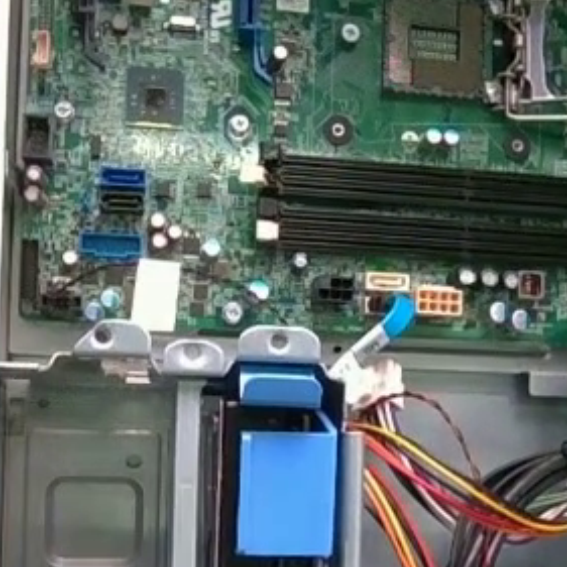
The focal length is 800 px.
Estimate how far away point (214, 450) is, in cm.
17.0
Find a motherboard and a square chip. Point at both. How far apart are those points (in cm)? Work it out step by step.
Motherboard: at (265, 128), depth ≈ 30.9 cm
Square chip: at (436, 37), depth ≈ 31.7 cm
Difference across the image ≈ 7.9 cm
Depth difference = 31.7 - 30.9 = 0.8 cm
Distance = √(difference across the image² + depth difference²) = √(7.9² + 0.8²) = 7.9 cm
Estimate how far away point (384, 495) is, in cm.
26.2
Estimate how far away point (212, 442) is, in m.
0.170
